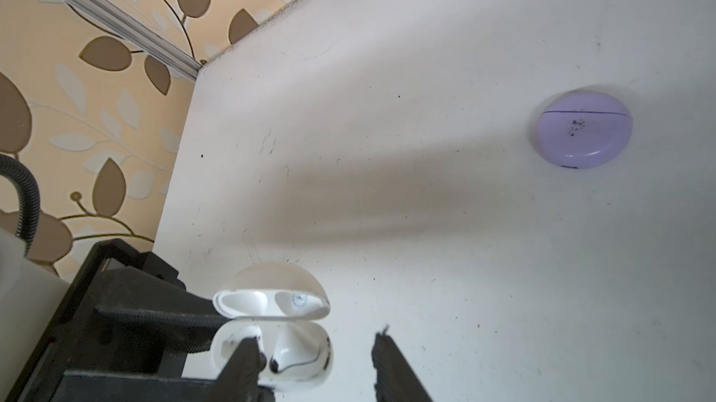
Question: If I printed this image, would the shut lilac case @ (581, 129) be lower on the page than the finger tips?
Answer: No.

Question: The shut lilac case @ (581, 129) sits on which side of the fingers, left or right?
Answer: Right.

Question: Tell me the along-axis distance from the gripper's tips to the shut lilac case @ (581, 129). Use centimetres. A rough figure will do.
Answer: Around 12 centimetres.

